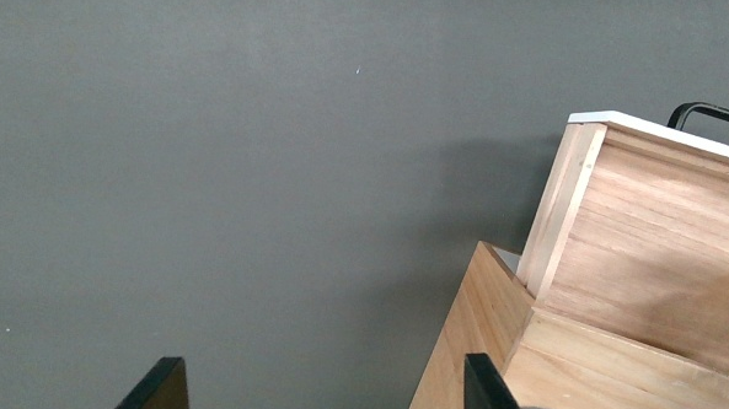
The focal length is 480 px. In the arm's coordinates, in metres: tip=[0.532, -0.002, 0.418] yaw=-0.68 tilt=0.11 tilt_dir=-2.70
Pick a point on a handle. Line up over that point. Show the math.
Handle: pixel (718, 112)
Where the gripper would land: (366, 192)
Offset right in the picture ~ 0.313 m
Offset up in the picture ~ 0.091 m
Picture right, in the arm's axes = (cos(yaw), sin(yaw)) = (cos(-0.68), sin(-0.68)) = (0.778, -0.629)
Picture up, in the arm's axes = (-sin(yaw), cos(yaw)) = (0.629, 0.778)
Move = offset right * picture right + offset up * picture up = 0.313 * (0.778, -0.629) + 0.091 * (0.629, 0.778) = (0.301, -0.126) m
Goal = tip + move = (0.532, -0.002) + (0.301, -0.126) = (0.833, -0.128) m
Length of the move = sqrt(0.301**2 + (-0.126)**2) = 0.326 m
Lined up before the move (within 0.02 m)? 0.326 >= 0.02, so no
